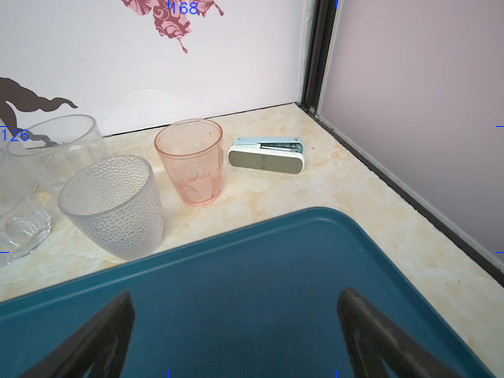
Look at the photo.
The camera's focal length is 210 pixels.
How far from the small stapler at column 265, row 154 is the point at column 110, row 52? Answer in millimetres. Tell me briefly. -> My estimate is 332 mm.
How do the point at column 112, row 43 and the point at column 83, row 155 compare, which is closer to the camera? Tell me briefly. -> That's the point at column 83, row 155.
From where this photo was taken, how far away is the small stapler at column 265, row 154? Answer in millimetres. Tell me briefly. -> The depth is 294 mm.
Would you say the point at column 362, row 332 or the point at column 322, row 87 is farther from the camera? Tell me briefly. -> That's the point at column 322, row 87.
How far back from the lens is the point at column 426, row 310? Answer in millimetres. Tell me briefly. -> I'd say 178 mm.
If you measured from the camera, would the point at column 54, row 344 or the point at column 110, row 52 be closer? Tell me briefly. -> The point at column 54, row 344, I think.
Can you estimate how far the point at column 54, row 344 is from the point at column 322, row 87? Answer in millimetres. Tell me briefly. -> Roughly 556 mm in a straight line.
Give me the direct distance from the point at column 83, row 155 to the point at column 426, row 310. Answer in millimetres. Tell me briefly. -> Estimated: 362 mm.
